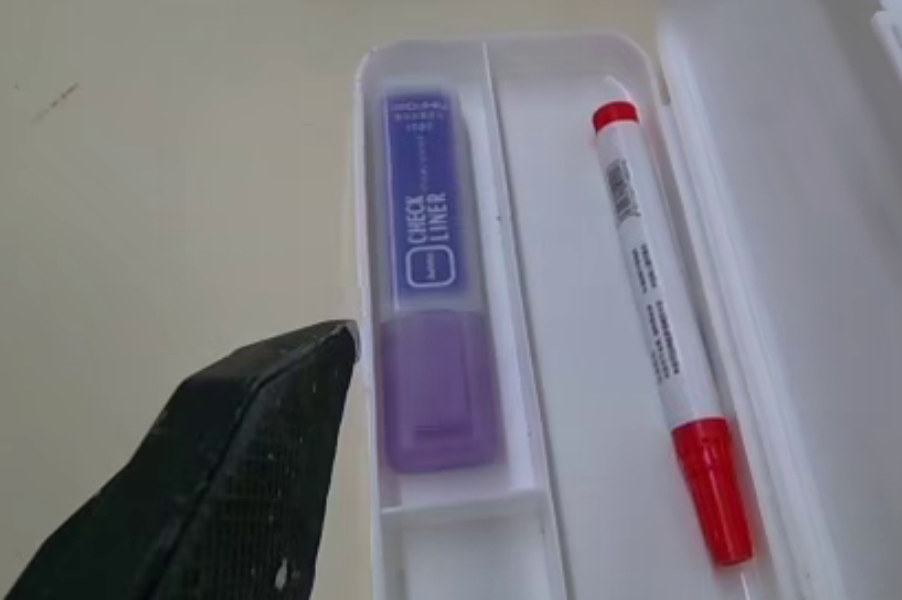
If the red marker at (698, 422) were pushed sideways toward the image's nearest edge, would it go left or right?
[A] left
[B] right
Answer:
B
If the purple marker at (437, 351) and the red marker at (698, 422) were accidentally swapped, on which side of the purple marker at (437, 351) would the red marker at (698, 422) then be, right or left?
[A] right
[B] left
Answer:
B
